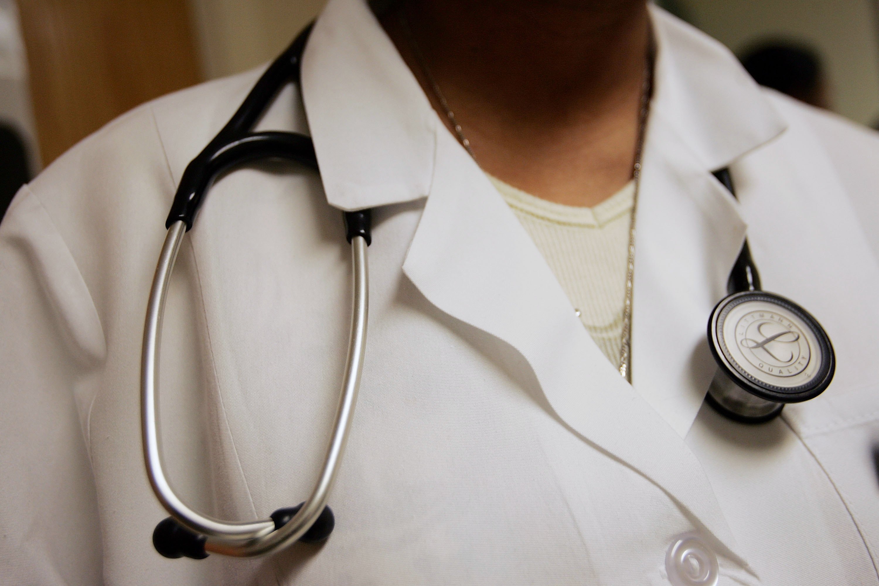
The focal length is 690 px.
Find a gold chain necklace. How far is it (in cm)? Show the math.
Position in the image: (635, 176)
Opposite edges: (401, 10), (630, 381)
Apparent size = √((630 − 401)² + (381 − 10)²) = 436 px
Real size ≈ 16.5 cm
Depth = focal length × real size / apparent size = 690 × 16.5 / 436 = 26.1 cm
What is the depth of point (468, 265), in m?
0.209
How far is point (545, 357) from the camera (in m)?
0.197
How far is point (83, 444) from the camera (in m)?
0.216
